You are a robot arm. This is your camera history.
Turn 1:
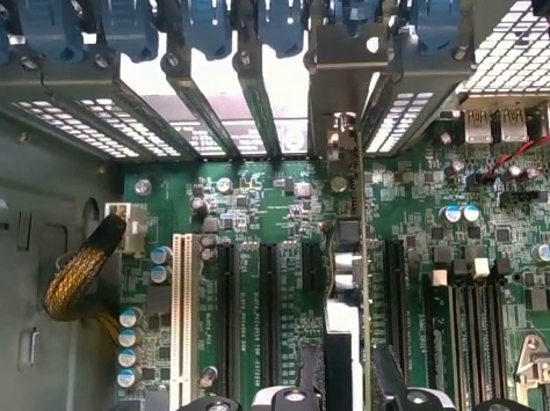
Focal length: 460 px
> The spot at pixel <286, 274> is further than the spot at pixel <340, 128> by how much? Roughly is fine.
0.05 metres
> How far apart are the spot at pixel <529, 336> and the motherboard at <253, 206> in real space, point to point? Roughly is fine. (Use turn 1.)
0.15 metres
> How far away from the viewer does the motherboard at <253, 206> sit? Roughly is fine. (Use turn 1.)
0.23 metres
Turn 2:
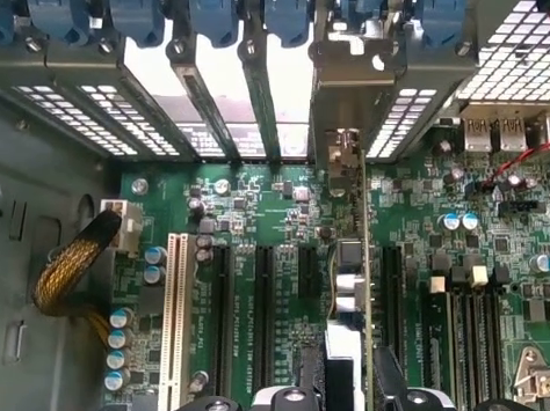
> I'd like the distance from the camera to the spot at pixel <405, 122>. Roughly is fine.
0.17 metres
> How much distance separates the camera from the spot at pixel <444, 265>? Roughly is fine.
0.22 metres
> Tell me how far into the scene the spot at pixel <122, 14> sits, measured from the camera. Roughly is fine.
0.12 metres
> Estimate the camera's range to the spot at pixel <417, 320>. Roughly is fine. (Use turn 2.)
0.22 metres
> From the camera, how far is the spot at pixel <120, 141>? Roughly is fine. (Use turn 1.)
0.20 metres
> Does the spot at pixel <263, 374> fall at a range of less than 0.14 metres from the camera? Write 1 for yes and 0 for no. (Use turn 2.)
0
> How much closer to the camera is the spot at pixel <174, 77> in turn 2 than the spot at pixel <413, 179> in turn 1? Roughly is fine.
0.09 metres
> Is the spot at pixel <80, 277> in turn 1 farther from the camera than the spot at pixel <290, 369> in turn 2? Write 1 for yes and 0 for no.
0
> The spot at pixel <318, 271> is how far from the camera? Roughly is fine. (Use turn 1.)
0.23 metres
